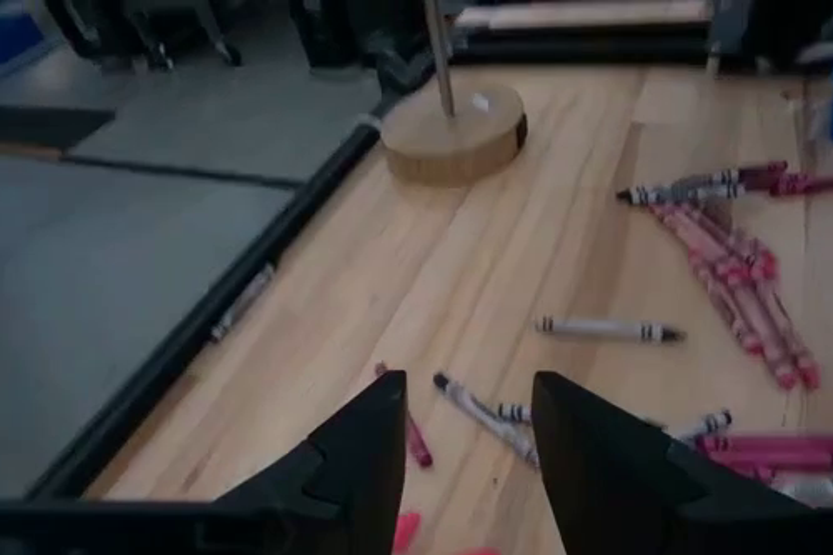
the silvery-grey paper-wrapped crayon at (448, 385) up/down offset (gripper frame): 11 centimeters down
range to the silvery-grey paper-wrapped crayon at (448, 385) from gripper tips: 23 centimeters
